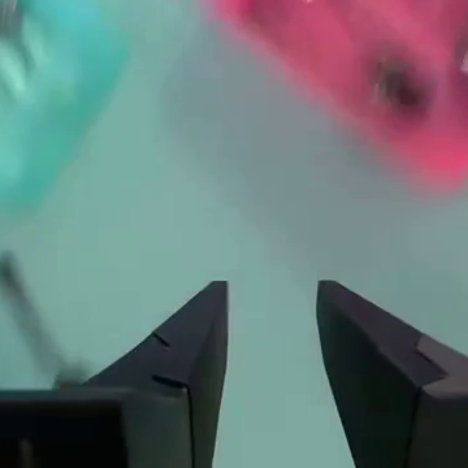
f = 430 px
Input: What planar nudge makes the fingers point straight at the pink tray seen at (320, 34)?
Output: I'd say 0.040 m to the right and 0.084 m up.
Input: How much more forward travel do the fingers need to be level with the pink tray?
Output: The pink tray: 0.227 m.
